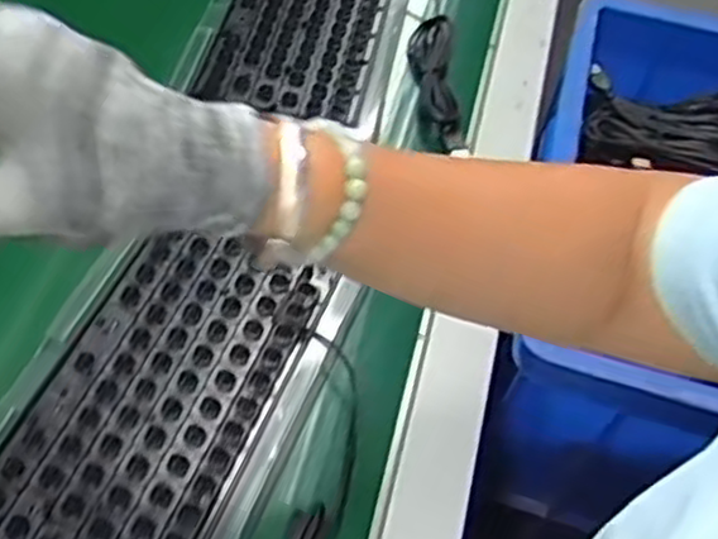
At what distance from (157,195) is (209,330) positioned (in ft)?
0.794

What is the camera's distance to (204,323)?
506 millimetres

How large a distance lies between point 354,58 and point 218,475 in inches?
13.90

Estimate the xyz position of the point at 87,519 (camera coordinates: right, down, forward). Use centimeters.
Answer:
(-13.7, 12.7, 42.9)

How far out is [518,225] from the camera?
1.213 feet

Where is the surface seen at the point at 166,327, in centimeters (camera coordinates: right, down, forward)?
(-11.4, 3.4, 50.6)

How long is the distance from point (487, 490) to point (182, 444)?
0.356 metres

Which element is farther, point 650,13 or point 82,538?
point 650,13

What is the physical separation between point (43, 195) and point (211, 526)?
24.0cm

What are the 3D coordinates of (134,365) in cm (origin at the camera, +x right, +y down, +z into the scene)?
(-12.8, 5.5, 48.7)

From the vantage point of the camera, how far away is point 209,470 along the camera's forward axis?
0.453 m

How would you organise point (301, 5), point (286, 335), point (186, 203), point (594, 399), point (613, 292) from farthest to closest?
1. point (301, 5)
2. point (594, 399)
3. point (286, 335)
4. point (613, 292)
5. point (186, 203)

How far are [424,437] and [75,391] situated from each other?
0.658 feet

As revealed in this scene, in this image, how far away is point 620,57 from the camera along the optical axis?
80.0 cm

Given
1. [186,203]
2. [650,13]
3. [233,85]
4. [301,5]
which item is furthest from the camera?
[650,13]

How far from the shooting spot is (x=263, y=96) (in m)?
0.641

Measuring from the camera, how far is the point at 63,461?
17.50 inches

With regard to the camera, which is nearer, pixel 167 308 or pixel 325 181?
pixel 325 181

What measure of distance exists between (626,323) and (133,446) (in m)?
0.255

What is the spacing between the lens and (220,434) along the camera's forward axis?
46.7cm

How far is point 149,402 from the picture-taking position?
47.6cm

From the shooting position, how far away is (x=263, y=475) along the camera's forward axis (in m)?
0.457

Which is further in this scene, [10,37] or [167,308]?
[167,308]
